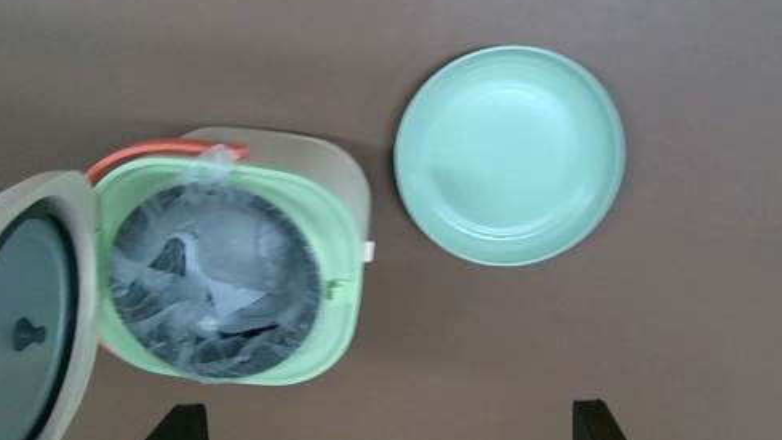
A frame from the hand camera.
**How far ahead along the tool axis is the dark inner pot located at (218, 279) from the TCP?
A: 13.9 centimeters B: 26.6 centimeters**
B

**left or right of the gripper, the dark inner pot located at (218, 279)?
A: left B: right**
A

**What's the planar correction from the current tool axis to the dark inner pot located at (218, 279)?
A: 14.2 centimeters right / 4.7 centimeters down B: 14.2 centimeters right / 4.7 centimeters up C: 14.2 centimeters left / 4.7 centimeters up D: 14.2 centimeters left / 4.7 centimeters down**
D

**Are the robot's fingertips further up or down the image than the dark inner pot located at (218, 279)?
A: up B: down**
B

